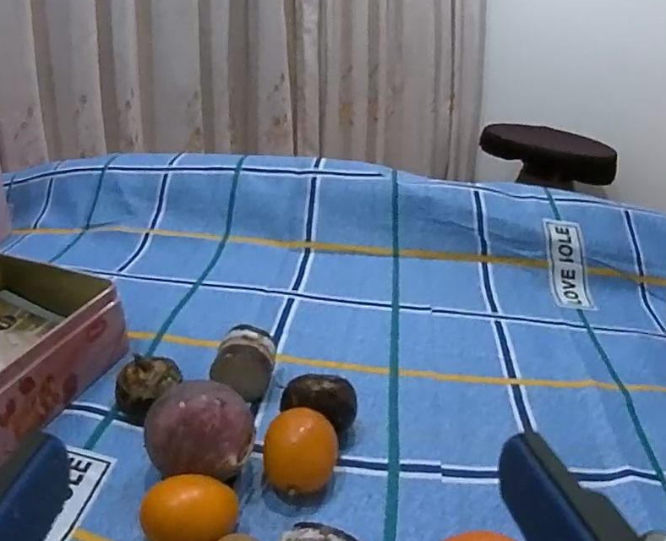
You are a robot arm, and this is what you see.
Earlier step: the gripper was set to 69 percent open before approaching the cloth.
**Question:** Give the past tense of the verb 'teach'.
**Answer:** Taught

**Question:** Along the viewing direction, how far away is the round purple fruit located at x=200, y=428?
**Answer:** That's 20.8 centimetres.

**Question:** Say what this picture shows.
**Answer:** Several fruits or vegetables, including orange ones and a round purple one, sit on a blue checked cloth beside an open box, with curtains and a dark stool-like object behind.

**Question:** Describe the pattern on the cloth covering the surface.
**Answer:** It has crossing lines of dark blue, white, green and yellow on a light blue background.

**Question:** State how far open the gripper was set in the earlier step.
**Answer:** The gripper was set to 69 percent open.

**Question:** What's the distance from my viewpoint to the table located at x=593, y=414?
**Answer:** Roughly 27.1 centimetres.

